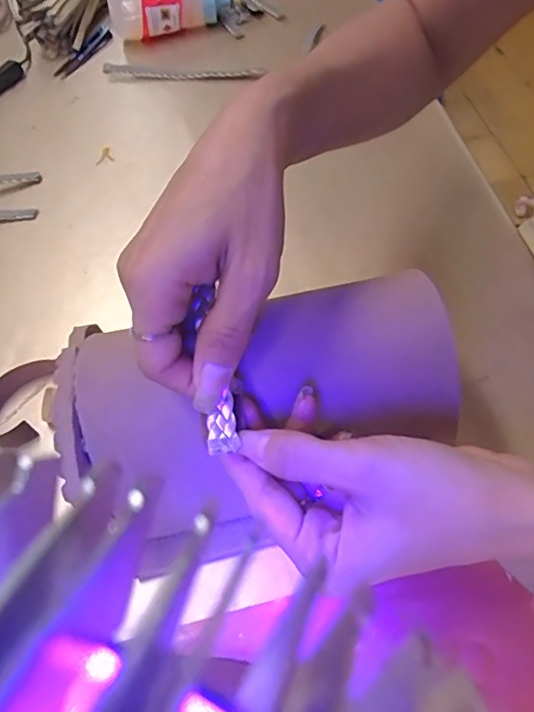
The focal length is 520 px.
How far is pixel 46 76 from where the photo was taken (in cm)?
62.9

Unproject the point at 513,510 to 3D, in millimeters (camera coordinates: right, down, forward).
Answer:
(91, 57, 196)

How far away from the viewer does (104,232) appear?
483 millimetres

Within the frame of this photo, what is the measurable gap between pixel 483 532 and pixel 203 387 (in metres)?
0.12

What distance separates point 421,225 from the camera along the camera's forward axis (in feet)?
1.48

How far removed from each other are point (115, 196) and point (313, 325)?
33.0 cm

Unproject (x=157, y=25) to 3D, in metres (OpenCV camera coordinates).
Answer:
(-0.130, -0.393, 0.612)

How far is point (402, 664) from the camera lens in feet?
0.91

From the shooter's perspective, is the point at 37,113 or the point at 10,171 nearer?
the point at 10,171

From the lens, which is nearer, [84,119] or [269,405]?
[269,405]

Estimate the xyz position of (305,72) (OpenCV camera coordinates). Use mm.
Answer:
(19, -141, 258)

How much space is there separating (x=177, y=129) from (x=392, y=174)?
240mm

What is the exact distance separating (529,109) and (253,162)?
5.043ft

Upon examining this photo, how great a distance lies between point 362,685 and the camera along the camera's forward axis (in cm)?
27.3

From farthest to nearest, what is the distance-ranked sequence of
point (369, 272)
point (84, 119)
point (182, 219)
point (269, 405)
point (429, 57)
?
point (84, 119)
point (369, 272)
point (429, 57)
point (269, 405)
point (182, 219)

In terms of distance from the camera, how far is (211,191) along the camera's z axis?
21.2cm

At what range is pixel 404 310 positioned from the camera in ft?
0.87

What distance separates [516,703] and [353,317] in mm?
209

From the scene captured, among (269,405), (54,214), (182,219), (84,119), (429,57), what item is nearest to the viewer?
(182,219)

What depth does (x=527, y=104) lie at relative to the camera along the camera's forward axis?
1.43 m

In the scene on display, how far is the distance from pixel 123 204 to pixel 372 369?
0.34 m

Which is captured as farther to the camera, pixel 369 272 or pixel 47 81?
pixel 47 81

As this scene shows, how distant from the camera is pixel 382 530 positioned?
20.3cm
